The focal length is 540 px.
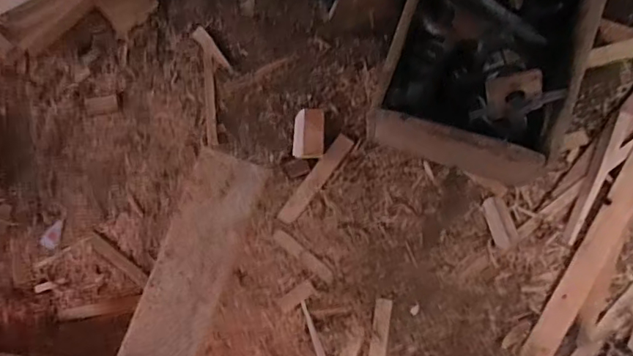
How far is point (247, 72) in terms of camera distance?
4.047 feet

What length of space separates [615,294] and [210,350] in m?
0.82

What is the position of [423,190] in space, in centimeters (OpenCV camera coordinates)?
(22.7, 2.7, 115.3)

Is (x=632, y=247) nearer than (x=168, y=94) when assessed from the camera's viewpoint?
Yes

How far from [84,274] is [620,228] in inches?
44.25

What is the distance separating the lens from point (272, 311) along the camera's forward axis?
3.621 ft

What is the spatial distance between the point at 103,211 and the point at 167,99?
0.28m

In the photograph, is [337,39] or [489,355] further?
[337,39]

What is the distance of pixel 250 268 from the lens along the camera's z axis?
1.12m

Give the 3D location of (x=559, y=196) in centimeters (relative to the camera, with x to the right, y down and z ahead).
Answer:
(52.6, 4.0, 117.3)

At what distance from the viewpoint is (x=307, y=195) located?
1.16 metres

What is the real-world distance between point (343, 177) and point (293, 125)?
0.537 ft

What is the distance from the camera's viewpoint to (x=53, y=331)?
1122 millimetres

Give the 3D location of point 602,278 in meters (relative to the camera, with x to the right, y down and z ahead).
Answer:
(0.579, 0.204, 1.096)

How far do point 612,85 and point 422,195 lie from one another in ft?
1.64

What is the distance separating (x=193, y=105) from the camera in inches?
48.24

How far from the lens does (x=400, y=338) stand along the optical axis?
3.605 feet

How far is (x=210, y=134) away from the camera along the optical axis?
47.37 inches

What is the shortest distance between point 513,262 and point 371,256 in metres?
0.29

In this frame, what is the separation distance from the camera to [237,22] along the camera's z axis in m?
1.26
